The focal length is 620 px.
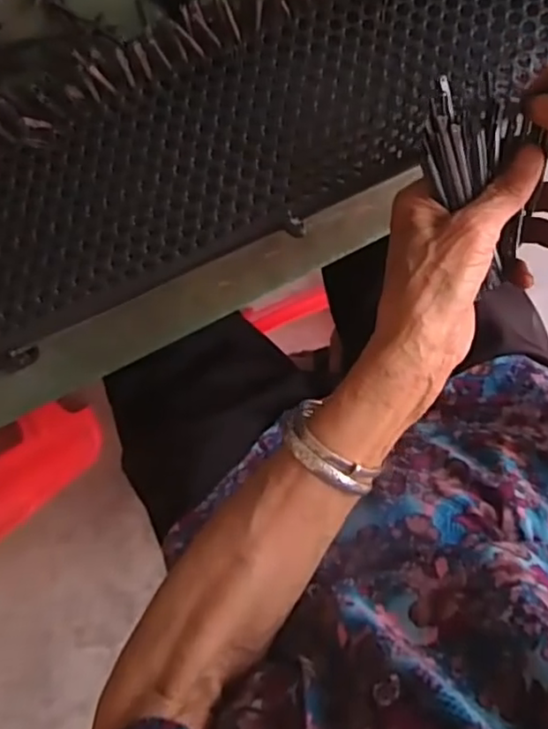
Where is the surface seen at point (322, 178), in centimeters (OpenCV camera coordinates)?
(3.2, -12.1, 36.2)

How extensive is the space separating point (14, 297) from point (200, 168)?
136 millimetres

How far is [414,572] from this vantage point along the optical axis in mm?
373

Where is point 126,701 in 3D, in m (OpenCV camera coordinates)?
(-0.068, 0.154, 0.364)

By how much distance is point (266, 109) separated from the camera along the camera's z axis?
35.5 centimetres

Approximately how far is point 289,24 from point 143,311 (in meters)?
0.236

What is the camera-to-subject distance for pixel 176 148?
36.2 cm

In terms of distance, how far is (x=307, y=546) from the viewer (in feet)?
1.167

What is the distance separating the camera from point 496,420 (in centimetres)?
48.5

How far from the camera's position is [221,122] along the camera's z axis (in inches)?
14.13

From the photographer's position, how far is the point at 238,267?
463mm

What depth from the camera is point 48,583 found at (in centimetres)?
125.8

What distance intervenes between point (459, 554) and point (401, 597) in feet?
0.129

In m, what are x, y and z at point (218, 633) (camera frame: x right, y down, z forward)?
(-0.023, 0.123, 0.355)

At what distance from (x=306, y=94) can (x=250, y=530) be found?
0.812 feet

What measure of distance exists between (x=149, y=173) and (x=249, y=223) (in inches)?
2.67

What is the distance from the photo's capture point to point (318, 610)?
0.375m
